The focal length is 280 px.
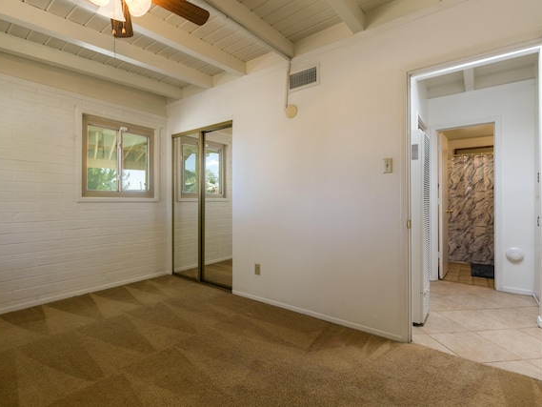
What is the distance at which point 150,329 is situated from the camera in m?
2.46

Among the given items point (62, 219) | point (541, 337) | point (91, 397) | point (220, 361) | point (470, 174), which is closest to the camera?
point (91, 397)

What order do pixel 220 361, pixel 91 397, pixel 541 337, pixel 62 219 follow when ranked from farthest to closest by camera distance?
pixel 62 219 > pixel 541 337 > pixel 220 361 > pixel 91 397

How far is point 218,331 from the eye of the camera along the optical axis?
2.43 meters

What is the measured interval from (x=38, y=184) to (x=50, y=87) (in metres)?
1.11

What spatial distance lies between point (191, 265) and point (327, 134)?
109 inches

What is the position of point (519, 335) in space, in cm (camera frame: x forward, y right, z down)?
(241, 209, 111)

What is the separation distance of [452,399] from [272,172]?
7.47ft

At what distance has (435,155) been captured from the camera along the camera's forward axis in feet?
13.6

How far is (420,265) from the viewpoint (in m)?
2.56

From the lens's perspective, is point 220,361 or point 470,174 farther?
point 470,174

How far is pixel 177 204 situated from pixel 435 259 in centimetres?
391

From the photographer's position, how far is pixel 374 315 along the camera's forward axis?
7.82ft

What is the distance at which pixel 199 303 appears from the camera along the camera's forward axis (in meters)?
3.09

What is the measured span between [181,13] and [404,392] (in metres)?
2.65

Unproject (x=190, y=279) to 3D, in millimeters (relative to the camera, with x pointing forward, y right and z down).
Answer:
(4005, -1176, 1103)

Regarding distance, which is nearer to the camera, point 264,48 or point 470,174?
point 264,48

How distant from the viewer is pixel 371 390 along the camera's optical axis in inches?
67.1

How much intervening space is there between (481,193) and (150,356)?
602cm

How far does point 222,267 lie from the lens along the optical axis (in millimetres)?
3878

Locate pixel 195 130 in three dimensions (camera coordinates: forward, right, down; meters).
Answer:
(3.86, -1.05, -1.02)

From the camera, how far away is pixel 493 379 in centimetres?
182
